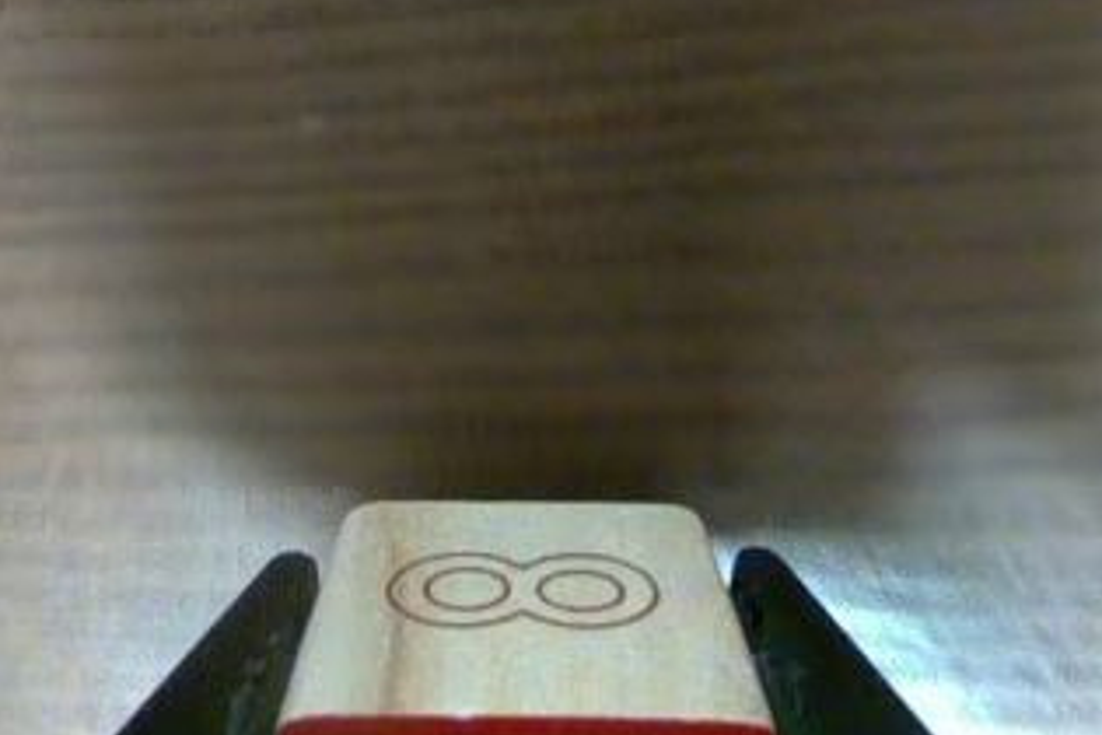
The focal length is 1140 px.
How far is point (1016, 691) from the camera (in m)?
0.105
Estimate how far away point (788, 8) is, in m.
0.097
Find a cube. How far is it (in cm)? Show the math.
Pixel: (526, 708)
Opposite edges: (295, 677), (753, 677)
Apparent span = 753 - 295 = 458 px
Physical span ≈ 3.0 cm
Depth = focal length · physical span / apparent span = 1140 · 3.0 / 458 = 7.5 cm
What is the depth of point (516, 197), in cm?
10.3
